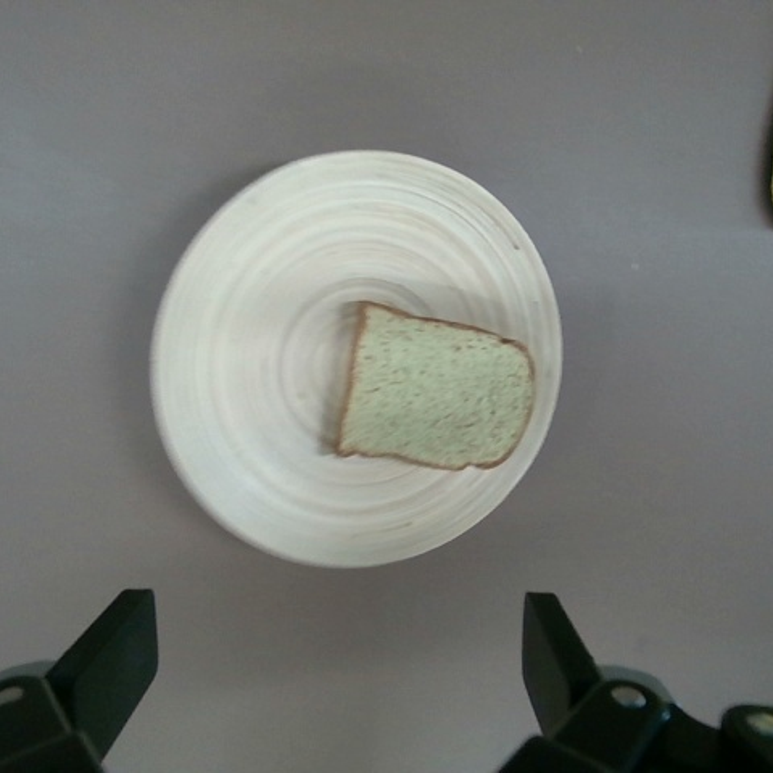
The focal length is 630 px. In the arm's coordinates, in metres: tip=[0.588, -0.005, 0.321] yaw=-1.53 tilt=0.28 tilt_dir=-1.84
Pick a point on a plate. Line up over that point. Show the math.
Plate: at (245, 353)
Going straight down, the gripper lands at: (254, 411)
Error right in the image ~ -0.004 m
Error up in the image ~ 0.043 m
Image right, in the arm's axes = (cos(yaw), sin(yaw)) = (cos(-1.53), sin(-1.53)) = (0.041, -0.999)
Image up, in the arm's axes = (-sin(yaw), cos(yaw)) = (0.999, 0.041)
Move = error right * image right + error up * image up = -0.004 * (0.041, -0.999) + 0.043 * (0.999, 0.041) = (0.043, 0.006) m
New position = tip + move = (0.588, -0.005) + (0.043, 0.006) = (0.631, 0.001) m
Distance to move = sqrt(0.043**2 + 0.006**2) = 0.043 m
Lined up to begin with (within 0.02 m)? 0.043 >= 0.02, so no
